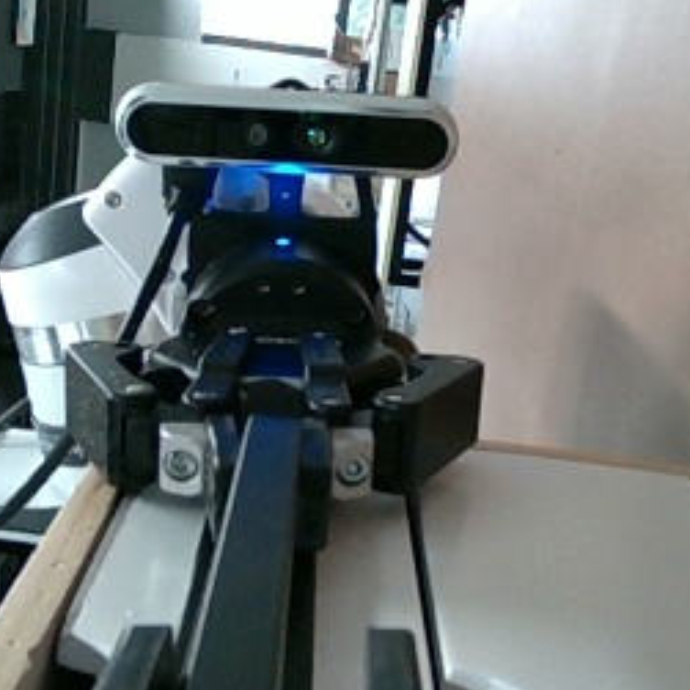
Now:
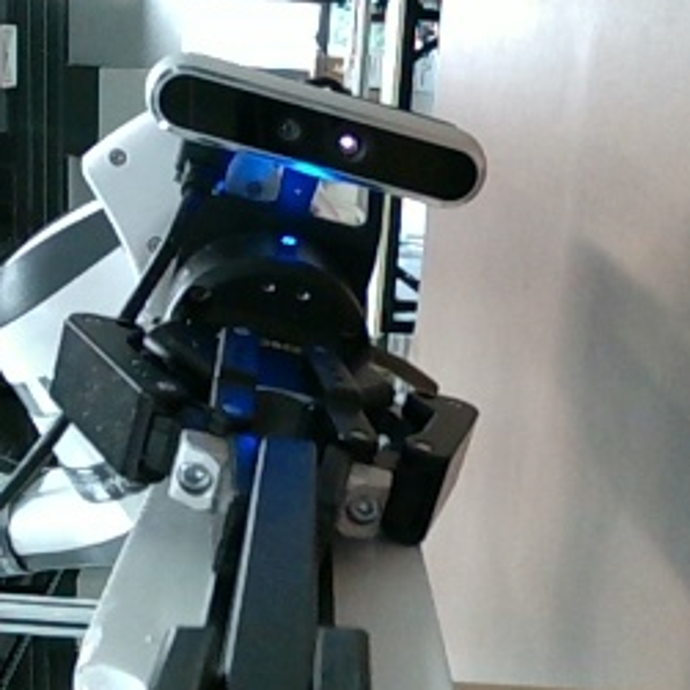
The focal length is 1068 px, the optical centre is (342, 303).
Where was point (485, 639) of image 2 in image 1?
hidden
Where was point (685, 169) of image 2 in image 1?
out of view
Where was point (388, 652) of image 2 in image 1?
moved
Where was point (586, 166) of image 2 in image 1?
out of view
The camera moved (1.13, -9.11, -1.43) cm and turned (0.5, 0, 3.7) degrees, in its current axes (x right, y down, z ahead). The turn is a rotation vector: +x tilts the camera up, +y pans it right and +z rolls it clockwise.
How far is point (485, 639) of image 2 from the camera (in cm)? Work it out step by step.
Same point in image 1: hidden, so can't triangulate
Estimated depth ≈ 77.6 cm
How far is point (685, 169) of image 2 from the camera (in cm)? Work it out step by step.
Same point in image 1: out of view, so can't triangulate
Estimated depth ≈ 41.5 cm
